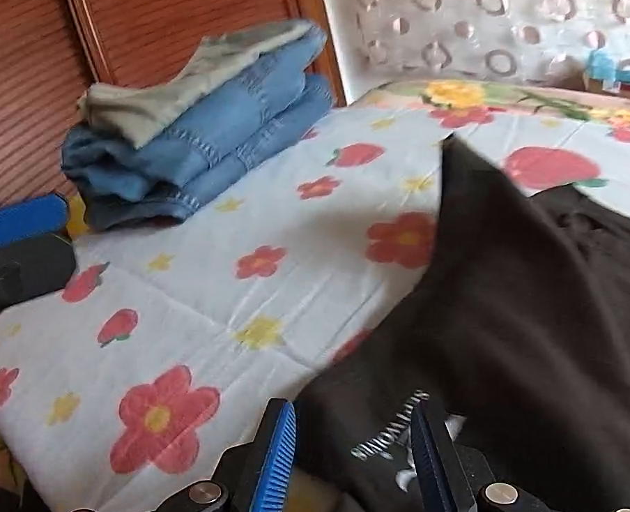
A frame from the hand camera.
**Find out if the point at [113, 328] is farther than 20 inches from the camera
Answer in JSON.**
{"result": false}

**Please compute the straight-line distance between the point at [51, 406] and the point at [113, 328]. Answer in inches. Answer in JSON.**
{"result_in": 2.9}

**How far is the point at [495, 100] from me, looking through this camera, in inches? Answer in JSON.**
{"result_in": 46.6}

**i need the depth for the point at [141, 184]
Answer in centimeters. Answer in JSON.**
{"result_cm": 36.4}

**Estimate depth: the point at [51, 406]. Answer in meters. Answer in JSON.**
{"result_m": 0.242}

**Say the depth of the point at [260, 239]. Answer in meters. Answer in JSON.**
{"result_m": 0.327}

